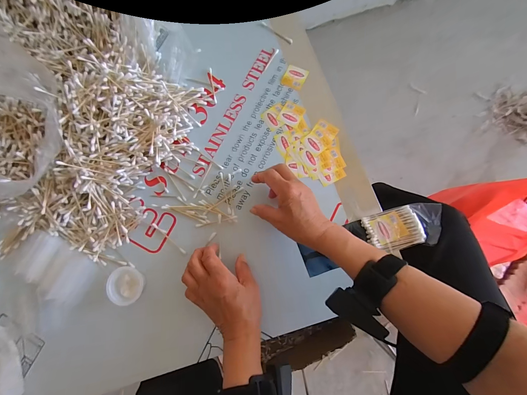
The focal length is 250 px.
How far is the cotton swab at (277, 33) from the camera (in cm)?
48.2
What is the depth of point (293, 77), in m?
0.459
